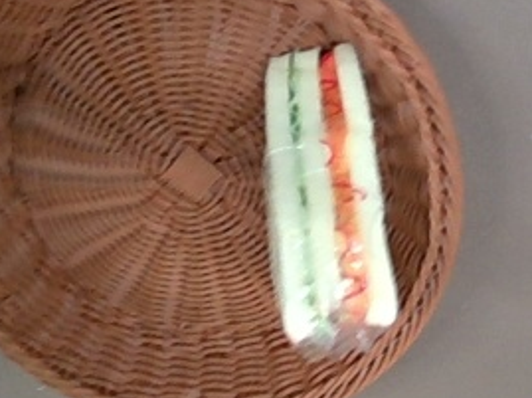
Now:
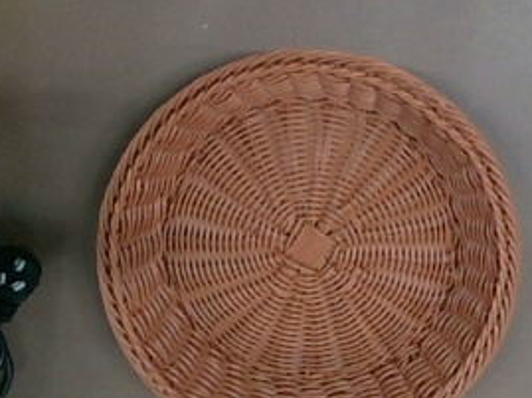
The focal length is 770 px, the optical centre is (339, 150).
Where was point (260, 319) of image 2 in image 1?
[125, 254]
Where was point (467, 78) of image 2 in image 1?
out of view
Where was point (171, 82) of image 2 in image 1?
out of view
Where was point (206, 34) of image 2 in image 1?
out of view
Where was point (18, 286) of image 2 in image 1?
out of view
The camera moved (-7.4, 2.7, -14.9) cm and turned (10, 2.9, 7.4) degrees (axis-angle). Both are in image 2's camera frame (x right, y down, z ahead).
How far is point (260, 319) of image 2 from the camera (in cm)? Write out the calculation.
Same point in image 1: (125, 254)
Lens distortion: small
Without the rotation = (125, 254) rotated by (-10, -2.9, -7.4) degrees = (97, 430)
Parallax in x = 97 − 260 = -163 px
Pixels from centre = 97 − 339 = -242 px
Depth = (focal length × move right − pixels from centre × move ahead) ÷ parallax = (770 × (-7.4) − (-242) × (-14.9)) ÷ (-163) = (-5698 − 3605.8) ÷ (-163) = -9303.8 ÷ (-163) = 57.1 cm
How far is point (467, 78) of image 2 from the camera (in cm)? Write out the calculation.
Same point in image 1: out of view, so can't triangulate
Depth by eye ≈ 56.1 cm
